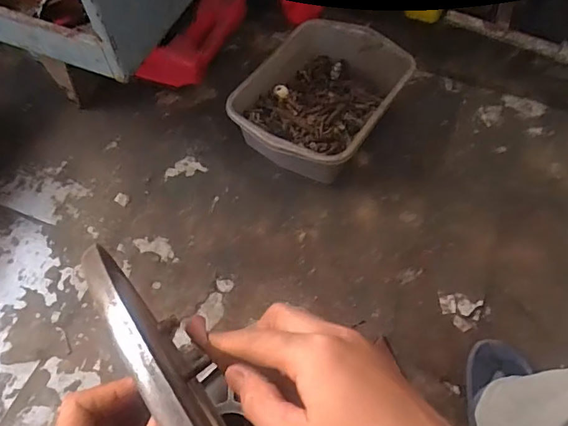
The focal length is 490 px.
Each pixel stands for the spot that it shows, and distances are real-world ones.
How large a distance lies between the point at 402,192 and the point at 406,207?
1.24 inches

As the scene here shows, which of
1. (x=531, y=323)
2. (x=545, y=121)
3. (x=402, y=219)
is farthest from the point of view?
(x=545, y=121)

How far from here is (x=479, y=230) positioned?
2.967 feet

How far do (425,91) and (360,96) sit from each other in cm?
14.7

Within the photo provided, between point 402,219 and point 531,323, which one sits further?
point 402,219

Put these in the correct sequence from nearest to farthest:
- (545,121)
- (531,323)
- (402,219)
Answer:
(531,323) < (402,219) < (545,121)

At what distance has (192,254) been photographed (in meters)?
0.893

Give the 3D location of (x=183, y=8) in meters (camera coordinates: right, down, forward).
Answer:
(-0.194, -0.395, 0.952)

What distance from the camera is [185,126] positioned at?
3.391ft

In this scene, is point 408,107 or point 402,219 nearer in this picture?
point 402,219

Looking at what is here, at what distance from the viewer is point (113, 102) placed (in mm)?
1070

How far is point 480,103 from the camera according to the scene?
1.049 meters

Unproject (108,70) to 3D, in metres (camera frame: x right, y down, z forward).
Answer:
(-0.302, -0.245, 0.845)

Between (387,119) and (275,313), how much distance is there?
0.806 meters

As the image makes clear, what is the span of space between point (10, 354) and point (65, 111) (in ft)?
1.694

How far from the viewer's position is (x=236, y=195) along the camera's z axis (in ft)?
3.096

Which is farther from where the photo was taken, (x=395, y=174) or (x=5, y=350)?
(x=395, y=174)

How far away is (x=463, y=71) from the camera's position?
3.692ft

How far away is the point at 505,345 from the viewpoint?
776mm

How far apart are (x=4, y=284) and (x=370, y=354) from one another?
32.67 inches

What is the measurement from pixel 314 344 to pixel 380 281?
25.25 inches

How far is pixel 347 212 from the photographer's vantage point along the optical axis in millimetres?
925

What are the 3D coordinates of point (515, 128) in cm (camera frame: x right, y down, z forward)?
(47.7, -17.3, 101.3)
